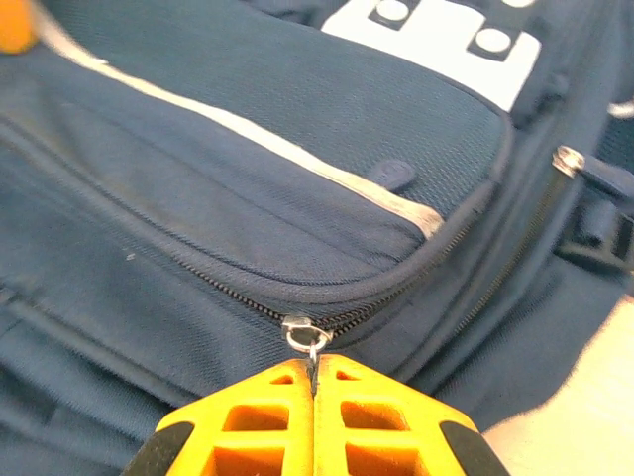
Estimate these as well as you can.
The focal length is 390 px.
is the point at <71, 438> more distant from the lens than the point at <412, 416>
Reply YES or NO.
YES
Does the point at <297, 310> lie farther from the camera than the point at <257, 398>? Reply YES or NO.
YES
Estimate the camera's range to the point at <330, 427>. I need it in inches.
The camera is 2.4 inches from the point at <330, 427>.
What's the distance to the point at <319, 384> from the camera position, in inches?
Depth: 3.0 inches.
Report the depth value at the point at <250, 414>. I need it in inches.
The depth is 2.8 inches.
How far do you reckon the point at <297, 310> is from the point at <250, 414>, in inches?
Just about 1.9 inches.
